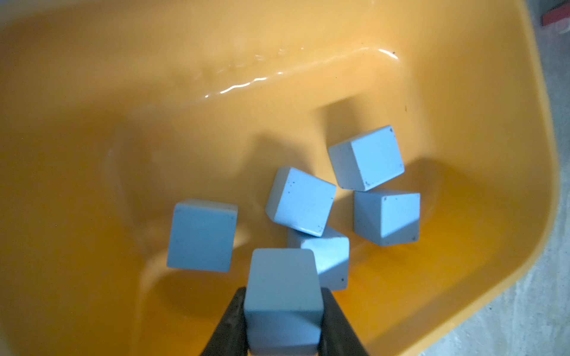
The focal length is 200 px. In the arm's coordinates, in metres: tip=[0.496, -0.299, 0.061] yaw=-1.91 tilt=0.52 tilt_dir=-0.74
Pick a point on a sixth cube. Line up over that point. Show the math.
Sixth cube: pixel (280, 271)
Spot straight below the gripper: (281, 294)
Gap right in the image ≈ -0.004 m
Gap up in the image ≈ 0.017 m
Image right, in the arm's axes = (cos(yaw), sin(yaw)) = (cos(-1.91), sin(-1.91)) = (-0.333, -0.943)
Image up, in the arm's axes = (-sin(yaw), cos(yaw)) = (0.943, -0.333)
Move = gap right * image right + gap up * image up = -0.004 * (-0.333, -0.943) + 0.017 * (0.943, -0.333) = (0.017, -0.002) m
New position = tip + move = (0.496, -0.299) + (0.017, -0.002) = (0.513, -0.301) m
Distance to move = sqrt(0.017^2 + (-0.002)^2) = 0.017 m
Lined up before moving (within 0.02 m)? 0.017 < 0.02, so yes
